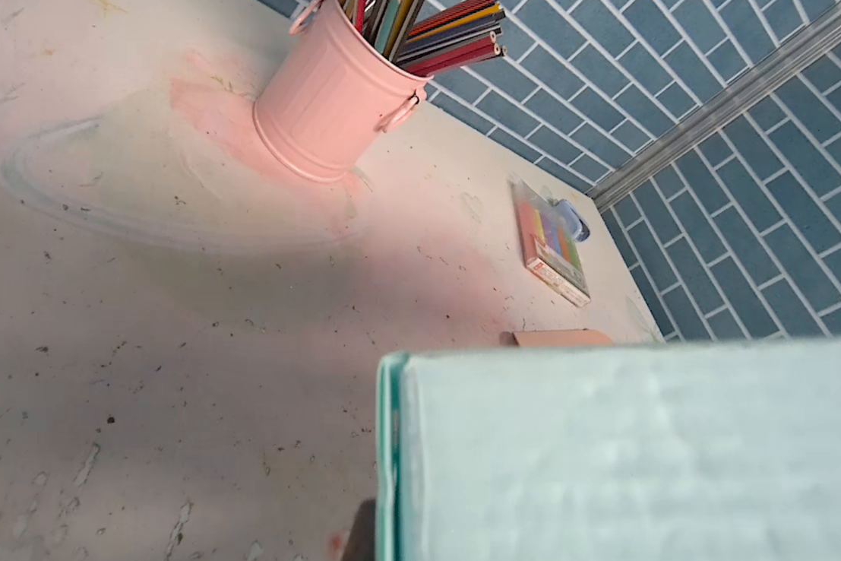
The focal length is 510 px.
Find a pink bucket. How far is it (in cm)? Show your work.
Location: (338, 95)
Edges: (286, 58), (375, 139)
Apparent size = sqrt((375 - 286)**2 + (139 - 58)**2) = 120 px
Physical size ~ 8.6 cm
Distance = focal length * physical size / apparent size = 510 * 8.6 / 120 = 36.5 cm
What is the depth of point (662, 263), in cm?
87.3
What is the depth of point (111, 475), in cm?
21.8
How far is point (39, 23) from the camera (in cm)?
32.4
